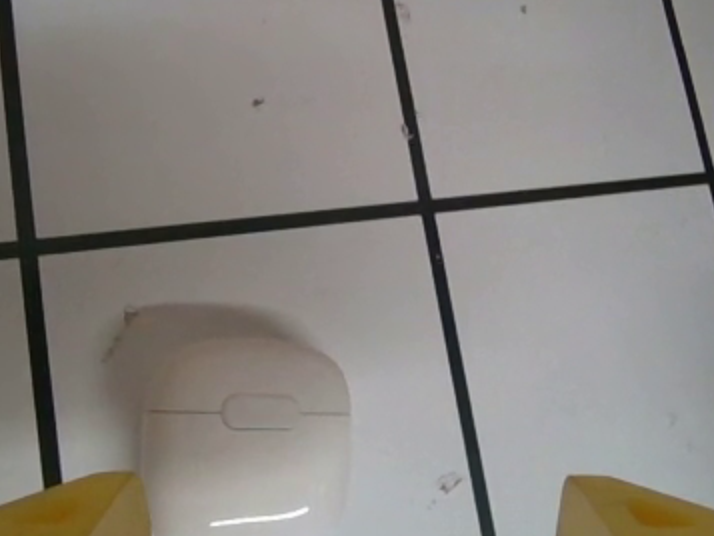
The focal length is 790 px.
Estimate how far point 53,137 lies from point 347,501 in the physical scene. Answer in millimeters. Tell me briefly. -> Roughly 108 mm.
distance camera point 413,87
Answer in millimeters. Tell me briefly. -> Roughly 216 mm.
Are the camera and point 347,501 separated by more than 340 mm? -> no
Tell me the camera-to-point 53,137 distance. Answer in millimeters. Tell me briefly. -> About 180 mm from the camera.
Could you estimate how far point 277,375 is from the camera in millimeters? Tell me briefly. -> Depth: 171 mm.
